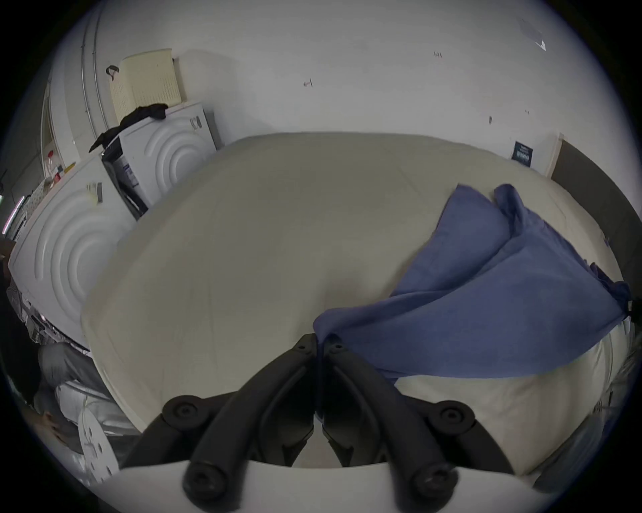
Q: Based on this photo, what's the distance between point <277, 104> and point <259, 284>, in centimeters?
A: That's roughly 103.1 cm.
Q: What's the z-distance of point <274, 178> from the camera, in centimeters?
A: It's about 43.4 cm away.
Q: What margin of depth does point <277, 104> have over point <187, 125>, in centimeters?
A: It's 13.9 cm deeper.
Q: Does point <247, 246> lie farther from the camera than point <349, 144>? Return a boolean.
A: false
